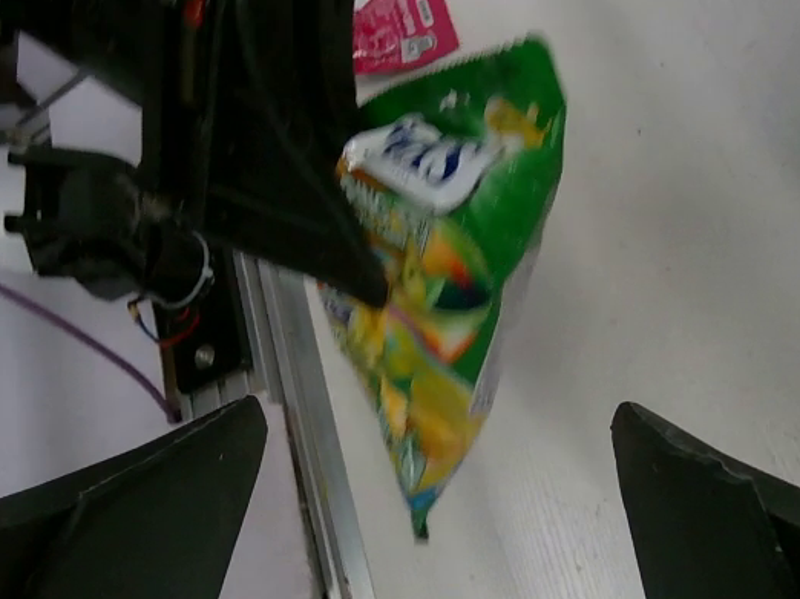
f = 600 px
Q: What is the projected distance from the fingertips to the small green packet located at (451, 181) along the approach direction (meters)? Roughly is fine.
A: 0.07 meters.
Q: distance gripper fingertips→the red-pink packet located at (403, 28) (meters)? Roughly is fine.
A: 0.42 meters.
